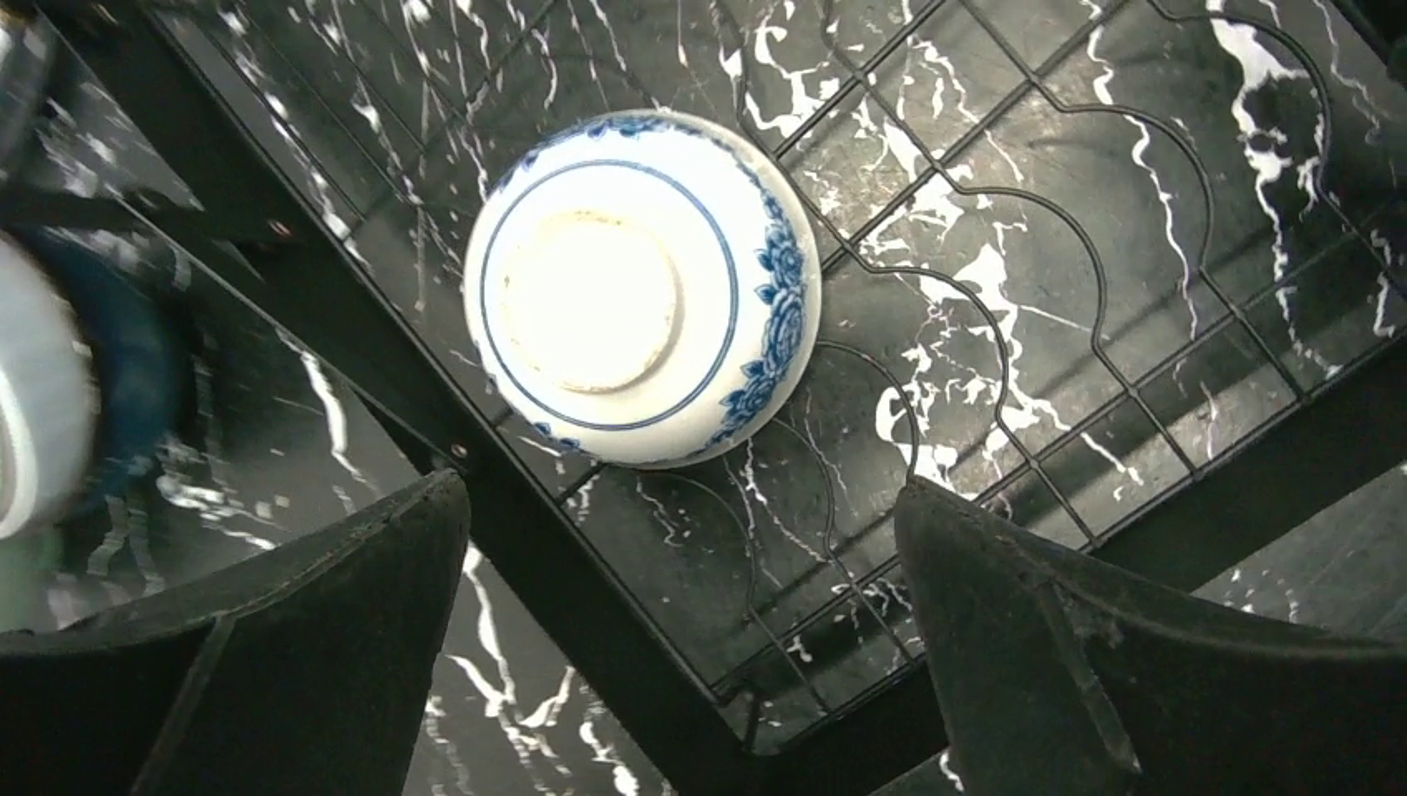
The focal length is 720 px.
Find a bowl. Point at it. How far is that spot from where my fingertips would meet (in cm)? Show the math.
Where the fingertips would meet: pixel (678, 490), depth ≈ 14.9 cm
Bowl: pixel (642, 264), depth ≈ 18.6 cm
Ahead = object depth - fingertip depth = 18.6 - 14.9 = 3.7 cm
Right of the fingertips ≈ -1.0 cm
Down from the fingertips ≈ -5.4 cm
Straight-line distance = √(ahead² + right² + down²) = √(3.7² + (-1.0)² + (-5.4)²) = 6.6 cm
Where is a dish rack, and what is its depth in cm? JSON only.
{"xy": [803, 717], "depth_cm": 28.2}
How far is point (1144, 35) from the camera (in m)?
0.220
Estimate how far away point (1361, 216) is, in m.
0.216
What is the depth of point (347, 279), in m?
0.284
